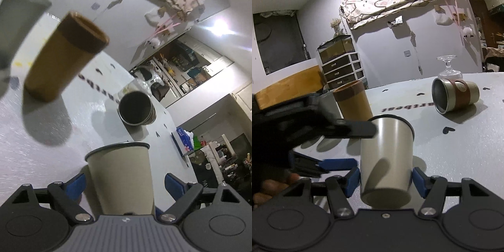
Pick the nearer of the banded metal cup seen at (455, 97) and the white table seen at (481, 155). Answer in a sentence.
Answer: The white table is the nearer one.
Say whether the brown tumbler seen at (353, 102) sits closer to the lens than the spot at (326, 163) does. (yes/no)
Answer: No
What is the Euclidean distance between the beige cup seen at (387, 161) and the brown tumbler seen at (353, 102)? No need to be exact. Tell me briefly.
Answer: 0.21 m
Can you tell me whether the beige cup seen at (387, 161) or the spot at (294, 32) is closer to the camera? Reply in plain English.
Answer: The beige cup seen at (387, 161), by the look of it.
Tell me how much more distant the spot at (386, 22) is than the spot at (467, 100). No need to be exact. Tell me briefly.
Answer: 0.77 m more distance.
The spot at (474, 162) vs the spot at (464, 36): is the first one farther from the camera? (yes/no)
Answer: No
